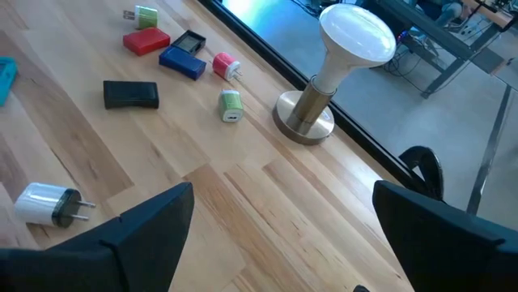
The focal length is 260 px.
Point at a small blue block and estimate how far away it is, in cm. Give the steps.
Location: (175, 57)
Endpoints: (161, 52), (203, 71)
Size in pixels = sqrt((203 - 161)^2 + (71 - 52)^2) = 46 px
True size ≈ 6.6 cm
Depth = focal length * true size / size in pixels = 260 * 6.6 / 46 = 37.3 cm
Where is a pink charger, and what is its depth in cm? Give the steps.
Location: (225, 64)
Endpoints: (214, 58), (238, 75)
Size in pixels = sqrt((238 - 214)^2 + (75 - 58)^2) = 29 px
True size ≈ 4.6 cm
Depth = focal length * true size / size in pixels = 260 * 4.6 / 29 = 41.2 cm
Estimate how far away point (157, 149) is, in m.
0.31
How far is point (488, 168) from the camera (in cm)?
232.5
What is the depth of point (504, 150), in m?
2.64
